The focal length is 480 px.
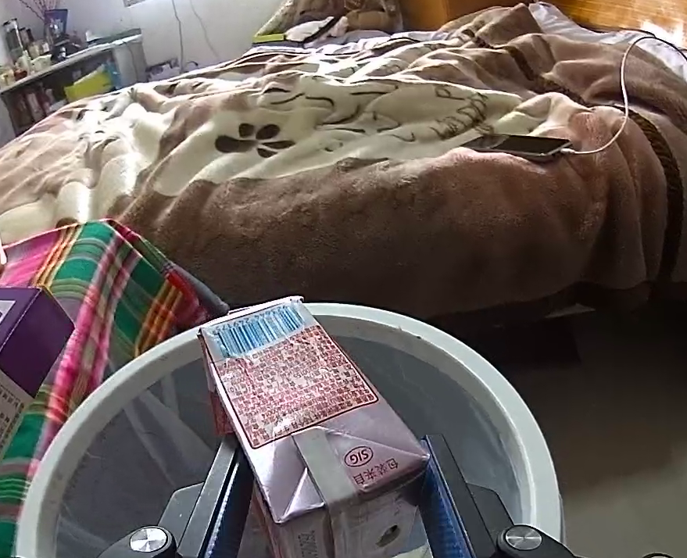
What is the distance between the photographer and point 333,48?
1566 millimetres

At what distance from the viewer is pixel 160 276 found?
1.620 feet

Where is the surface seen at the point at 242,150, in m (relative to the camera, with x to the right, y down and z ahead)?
(-0.158, -0.206, 0.738)

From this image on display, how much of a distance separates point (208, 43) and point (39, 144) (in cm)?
163.7

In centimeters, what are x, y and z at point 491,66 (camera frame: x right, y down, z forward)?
(33.8, -49.3, 100.0)

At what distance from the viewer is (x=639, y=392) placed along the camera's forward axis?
30.88 inches

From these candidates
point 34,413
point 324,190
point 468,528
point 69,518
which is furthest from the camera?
point 324,190

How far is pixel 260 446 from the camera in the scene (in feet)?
0.33

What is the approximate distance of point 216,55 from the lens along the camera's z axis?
2428 millimetres

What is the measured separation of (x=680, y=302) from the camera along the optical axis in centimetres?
61.7

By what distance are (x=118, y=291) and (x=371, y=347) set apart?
0.27 m

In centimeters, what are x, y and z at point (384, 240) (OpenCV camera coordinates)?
(4.6, -4.3, 53.2)

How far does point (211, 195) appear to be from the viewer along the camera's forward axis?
0.60 m

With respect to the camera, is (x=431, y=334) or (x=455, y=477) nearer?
(x=455, y=477)

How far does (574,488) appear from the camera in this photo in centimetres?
65.5

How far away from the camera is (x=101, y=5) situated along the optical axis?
215.2 cm

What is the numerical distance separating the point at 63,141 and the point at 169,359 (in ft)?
3.57

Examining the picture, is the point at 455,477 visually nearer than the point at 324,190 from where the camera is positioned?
Yes

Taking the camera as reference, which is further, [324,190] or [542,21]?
[542,21]

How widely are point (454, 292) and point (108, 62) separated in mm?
2253

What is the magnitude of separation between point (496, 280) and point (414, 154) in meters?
0.22

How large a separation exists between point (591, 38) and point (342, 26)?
4.615 ft

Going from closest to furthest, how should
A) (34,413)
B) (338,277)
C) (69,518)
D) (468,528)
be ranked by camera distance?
(468,528)
(69,518)
(34,413)
(338,277)
